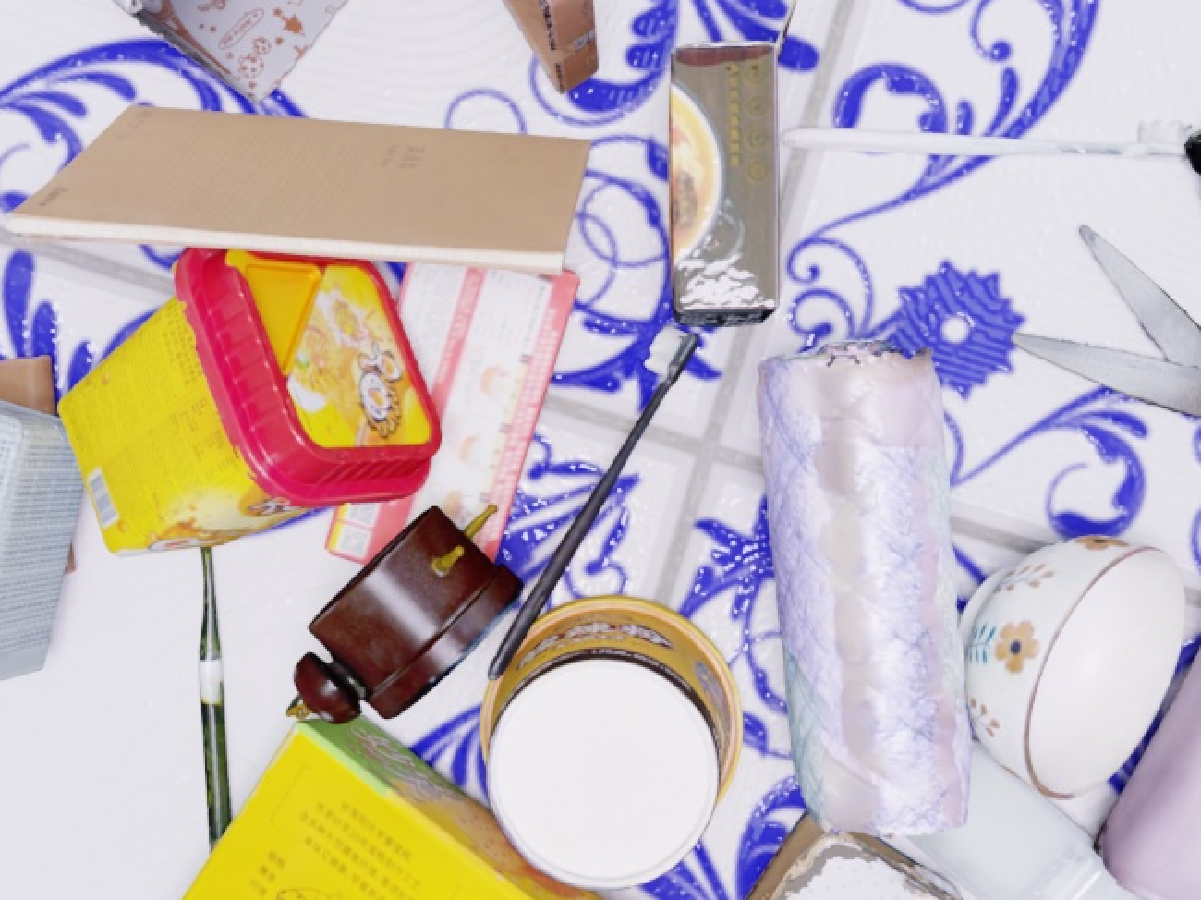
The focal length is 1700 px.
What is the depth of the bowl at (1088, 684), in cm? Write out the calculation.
Endpoints: (1073, 538), (1073, 799)
Actual span: about 11.1 cm
Span in pixels = 799 - 538 = 261 px
Depth = focal length * actual span / span in pixels = 1700 * 11.1 / 261 = 72.3 cm
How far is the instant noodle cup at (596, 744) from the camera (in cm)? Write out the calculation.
Endpoints: (605, 596), (605, 892)
Actual span: about 12.5 cm
Span in pixels = 892 - 596 = 296 px
Depth = focal length * actual span / span in pixels = 1700 * 12.5 / 296 = 71.8 cm
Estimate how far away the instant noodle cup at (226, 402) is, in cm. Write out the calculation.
Endpoints: (59, 414), (438, 417)
Actual span: about 15.9 cm
Span in pixels = sqrt((438 - 59)^2 + (417 - 414)^2) = 379 px
Depth = focal length * actual span / span in pixels = 1700 * 15.9 / 379 = 71.3 cm
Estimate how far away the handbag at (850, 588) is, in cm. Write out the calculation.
Endpoints: (850, 342), (885, 835)
Actual span: about 20.5 cm
Span in pixels = sqrt((885 - 850)^2 + (835 - 342)^2) = 494 px
Depth = focal length * actual span / span in pixels = 1700 * 20.5 / 494 = 70.5 cm
